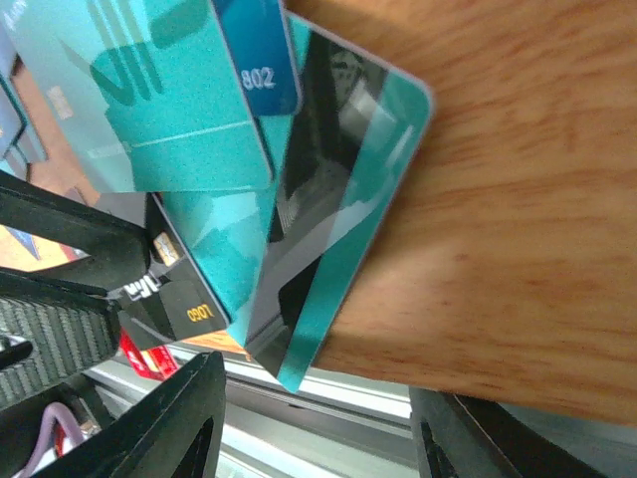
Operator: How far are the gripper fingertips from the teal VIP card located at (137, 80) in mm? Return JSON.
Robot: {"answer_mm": 78}
